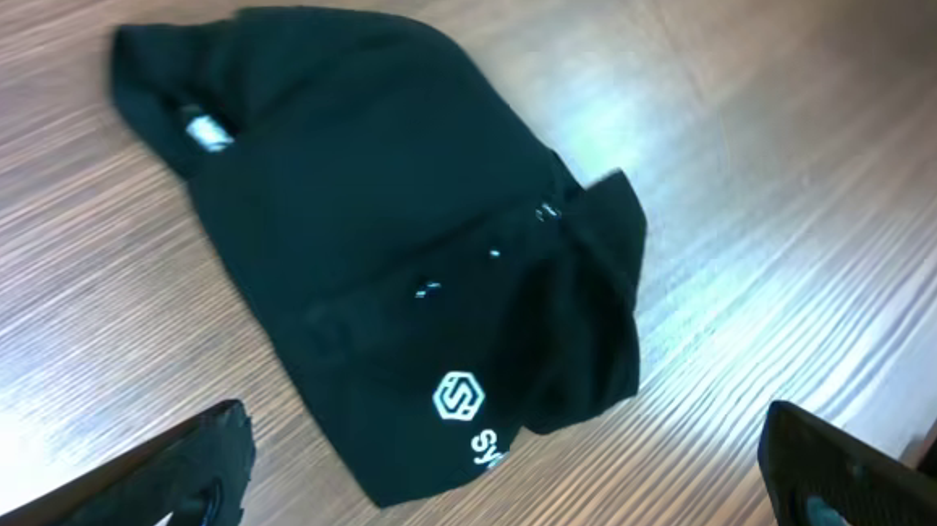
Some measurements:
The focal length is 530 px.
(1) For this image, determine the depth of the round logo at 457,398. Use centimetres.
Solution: 23.6
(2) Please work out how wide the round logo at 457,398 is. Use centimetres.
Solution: 2.2
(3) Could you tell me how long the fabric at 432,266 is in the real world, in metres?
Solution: 0.236
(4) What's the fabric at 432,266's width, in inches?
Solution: 6.0
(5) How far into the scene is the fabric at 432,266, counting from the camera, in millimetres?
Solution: 230
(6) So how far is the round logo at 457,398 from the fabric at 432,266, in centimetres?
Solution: 6.1
